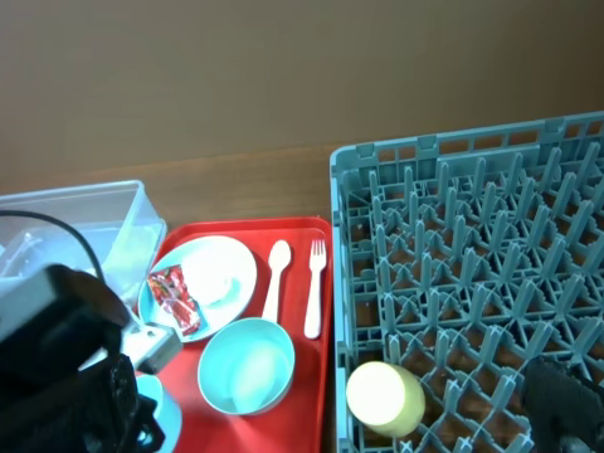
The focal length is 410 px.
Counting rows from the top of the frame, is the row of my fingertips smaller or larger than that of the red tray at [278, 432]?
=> The row number is smaller for the fingertips.
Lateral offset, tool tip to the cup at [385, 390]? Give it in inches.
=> I'd say 2.0 in to the right.
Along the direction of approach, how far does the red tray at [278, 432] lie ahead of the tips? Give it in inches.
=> 10.1 in ahead.
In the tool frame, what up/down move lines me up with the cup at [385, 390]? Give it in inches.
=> Go 9.0 in down.
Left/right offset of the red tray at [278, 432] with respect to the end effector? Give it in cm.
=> Roughly 6.1 cm to the left.
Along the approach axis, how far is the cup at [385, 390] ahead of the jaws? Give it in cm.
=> Around 21.1 cm to go.
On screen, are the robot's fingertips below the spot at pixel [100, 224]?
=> Yes.
